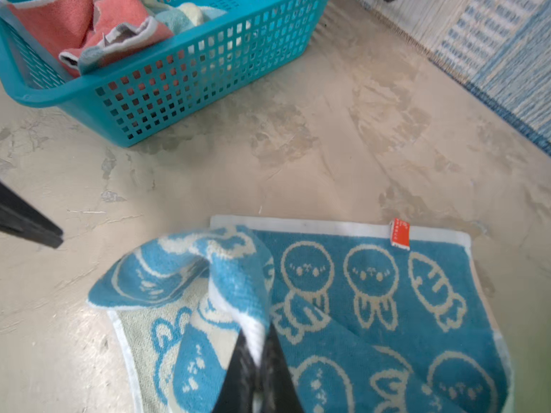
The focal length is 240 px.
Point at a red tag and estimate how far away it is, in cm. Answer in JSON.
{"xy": [399, 226], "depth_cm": 23.9}
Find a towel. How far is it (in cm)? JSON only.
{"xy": [378, 314], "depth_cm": 21.3}
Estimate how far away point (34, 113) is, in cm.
30.2
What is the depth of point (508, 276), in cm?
22.8
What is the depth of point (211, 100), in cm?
29.9
